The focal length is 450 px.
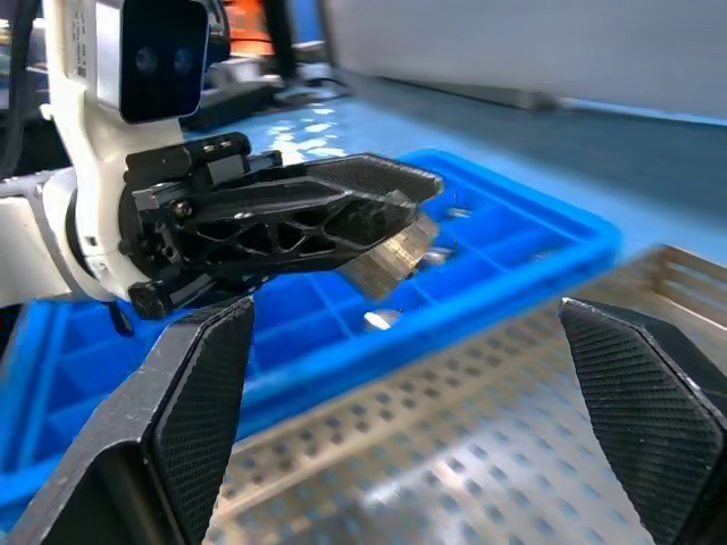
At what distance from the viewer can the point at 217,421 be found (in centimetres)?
7.7

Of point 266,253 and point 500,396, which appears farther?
point 500,396

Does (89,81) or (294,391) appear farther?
(294,391)

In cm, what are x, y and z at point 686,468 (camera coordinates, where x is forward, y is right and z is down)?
(6.5, 4.8, 2.9)

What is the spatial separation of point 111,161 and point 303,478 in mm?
168

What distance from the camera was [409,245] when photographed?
132 mm

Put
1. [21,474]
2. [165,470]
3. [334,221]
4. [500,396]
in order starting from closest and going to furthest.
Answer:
[165,470] → [334,221] → [21,474] → [500,396]

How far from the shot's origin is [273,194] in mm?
137

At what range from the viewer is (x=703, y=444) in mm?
62

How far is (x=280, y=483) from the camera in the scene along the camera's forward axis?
22.3cm

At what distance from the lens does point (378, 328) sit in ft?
0.734

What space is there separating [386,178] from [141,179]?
0.081 metres

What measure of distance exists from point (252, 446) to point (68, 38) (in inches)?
7.61

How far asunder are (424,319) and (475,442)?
0.069 metres

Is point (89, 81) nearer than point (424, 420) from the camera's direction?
Yes

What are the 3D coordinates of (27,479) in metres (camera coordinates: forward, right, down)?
(0.197, -0.146, 0.092)

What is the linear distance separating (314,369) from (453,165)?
0.861 ft

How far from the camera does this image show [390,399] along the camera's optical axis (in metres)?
0.251

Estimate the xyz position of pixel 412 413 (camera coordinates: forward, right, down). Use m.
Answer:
(0.246, 0.031, 0.078)

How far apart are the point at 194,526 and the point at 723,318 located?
0.308 meters

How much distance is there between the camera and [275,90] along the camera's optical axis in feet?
3.165

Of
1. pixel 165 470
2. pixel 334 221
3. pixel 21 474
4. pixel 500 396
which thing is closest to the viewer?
pixel 165 470

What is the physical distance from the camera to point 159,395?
6.4cm
